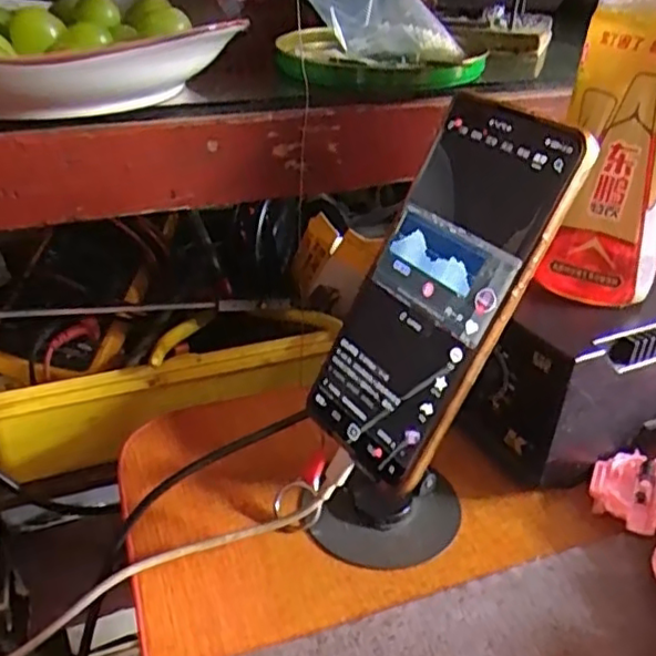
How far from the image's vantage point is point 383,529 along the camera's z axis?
352 millimetres

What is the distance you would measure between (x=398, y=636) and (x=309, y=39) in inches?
14.64

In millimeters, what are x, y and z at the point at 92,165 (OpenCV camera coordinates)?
(-119, -82, 351)

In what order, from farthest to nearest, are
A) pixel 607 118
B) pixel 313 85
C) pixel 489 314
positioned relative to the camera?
pixel 313 85 → pixel 607 118 → pixel 489 314

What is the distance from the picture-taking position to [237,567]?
332mm

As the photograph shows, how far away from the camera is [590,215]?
357 mm

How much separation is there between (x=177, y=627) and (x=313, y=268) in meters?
0.277

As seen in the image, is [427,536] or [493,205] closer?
[427,536]

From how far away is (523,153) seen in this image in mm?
281

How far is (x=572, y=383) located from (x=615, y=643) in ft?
0.374

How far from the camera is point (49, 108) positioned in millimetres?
320

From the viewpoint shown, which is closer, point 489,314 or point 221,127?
point 489,314

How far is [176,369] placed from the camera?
1.487 feet

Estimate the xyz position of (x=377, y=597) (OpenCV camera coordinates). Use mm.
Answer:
(23, 123, 316)

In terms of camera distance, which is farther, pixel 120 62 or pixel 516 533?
pixel 516 533

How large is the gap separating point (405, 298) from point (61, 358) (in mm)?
272

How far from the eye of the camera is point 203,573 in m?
0.328

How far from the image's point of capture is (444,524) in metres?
0.358

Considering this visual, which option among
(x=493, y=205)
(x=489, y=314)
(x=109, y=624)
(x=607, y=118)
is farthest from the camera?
(x=109, y=624)

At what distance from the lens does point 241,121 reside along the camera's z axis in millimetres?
374

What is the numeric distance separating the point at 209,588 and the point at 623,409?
231 mm

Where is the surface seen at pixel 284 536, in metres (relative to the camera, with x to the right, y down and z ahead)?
(-0.022, 0.105, 0.348)

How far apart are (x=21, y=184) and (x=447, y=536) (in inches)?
10.94
